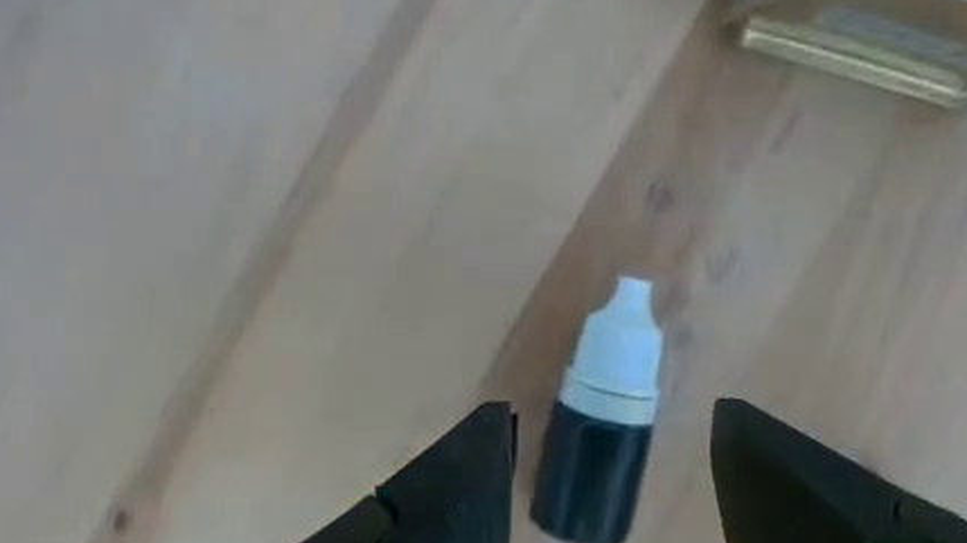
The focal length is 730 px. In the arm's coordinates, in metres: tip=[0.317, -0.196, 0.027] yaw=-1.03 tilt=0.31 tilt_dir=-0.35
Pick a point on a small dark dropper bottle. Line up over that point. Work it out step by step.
Small dark dropper bottle: pixel (600, 447)
Spot straight below the gripper: (570, 389)
Offset right in the picture ≈ 0.005 m
Offset up in the picture ≈ -0.010 m
Picture right, in the arm's axes = (cos(yaw), sin(yaw)) = (cos(-1.03), sin(-1.03)) = (0.515, -0.857)
Picture up, in the arm's axes = (-sin(yaw), cos(yaw)) = (0.857, 0.515)
Move = offset right × picture right + offset up × picture up = 0.005 × (0.515, -0.857) + (-0.010) × (0.857, 0.515) = (-0.006, -0.009) m
Target = tip + move = (0.317, -0.196) + (-0.006, -0.009) = (0.311, -0.205) m
Length of the move = √((-0.006)² + (-0.009)²) = 0.011 m
Already lined up (within 0.02 m)? 0.011 < 0.02, so yes
